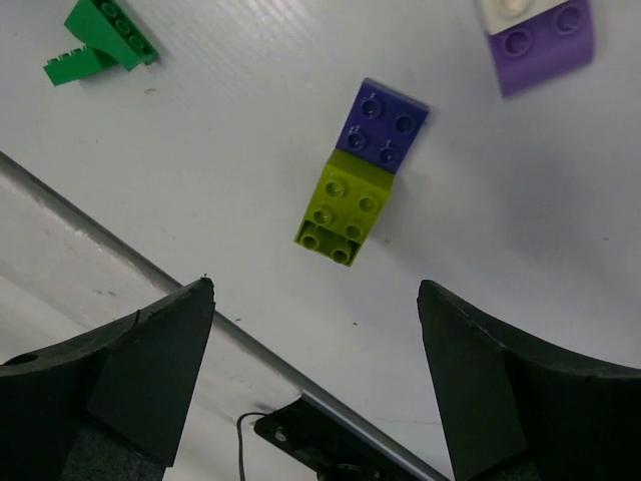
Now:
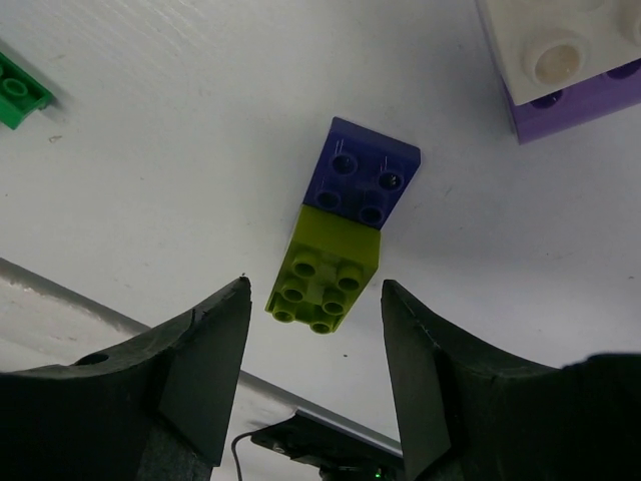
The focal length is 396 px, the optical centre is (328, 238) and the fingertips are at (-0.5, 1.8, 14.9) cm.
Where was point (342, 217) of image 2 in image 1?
[364, 157]
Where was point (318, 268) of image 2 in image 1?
[343, 191]
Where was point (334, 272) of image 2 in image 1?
[355, 195]
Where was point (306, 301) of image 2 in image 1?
[331, 226]
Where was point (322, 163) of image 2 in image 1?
[352, 113]
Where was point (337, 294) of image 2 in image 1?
[356, 218]
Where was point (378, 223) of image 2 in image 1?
[393, 162]
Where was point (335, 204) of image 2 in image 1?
[360, 145]
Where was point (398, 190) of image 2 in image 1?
[410, 133]
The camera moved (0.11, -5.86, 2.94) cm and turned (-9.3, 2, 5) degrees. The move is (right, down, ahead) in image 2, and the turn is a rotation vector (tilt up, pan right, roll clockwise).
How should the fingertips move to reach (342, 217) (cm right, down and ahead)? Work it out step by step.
Same point in image 1: (364, 157)
Lens distortion: small
Without the rotation = (364, 157) rotated by (9.3, -2, -5) degrees = (341, 85)
Disparity in y = 85 - 217 = -132 px
Pixels from centre = 85 - 238 = -153 px
Depth = (focal length * move down - pixels from centre * move ahead) / disparity = (396 * (-5.86) - (-153) * 2.94) / (-132) = (-2320.56 - (-449.82)) / (-132) = -1870.74 / (-132) = 14.2 cm
Right of the camera = (x - centre x) * depth / focal length = (342 - 328) * 14.2 / 396 = 0.5 cm
Down from the camera = (y - centre y) * depth / focal length = (217 - 238) * 14.2 / 396 = -0.8 cm
Offset = (right, down, depth) - fingertips = (0.5, -0.8, 14.2) - (-0.5, 1.8, 14.9) = (1.0, -2.6, -0.7) cm
Between the fingers? no
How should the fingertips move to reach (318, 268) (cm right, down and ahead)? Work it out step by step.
Same point in image 1: (343, 191)
Lens distortion: small
Without the rotation = (343, 191) rotated by (9.3, -2, -5) degrees = (322, 123)
Disparity in y = 123 - 268 = -145 px
Pixels from centre = 123 - 238 = -115 px
Depth = (focal length * move down - pixels from centre * move ahead) / disparity = (396 * (-5.86) - (-115) * 2.94) / (-145) = (-2320.56 - (-338.1)) / (-145) = -1982.46 / (-145) = 13.7 cm
Right of the camera = (x - centre x) * depth / focal length = (318 - 328) * 13.7 / 396 = -0.3 cm
Down from the camera = (y - centre y) * depth / focal length = (268 - 238) * 13.7 / 396 = 1.0 cm
Offset = (right, down, depth) - fingertips = (-0.3, 1.0, 13.7) - (-0.5, 1.8, 14.9) = (0.2, -0.8, -1.2) cm
Between the fingers? maybe
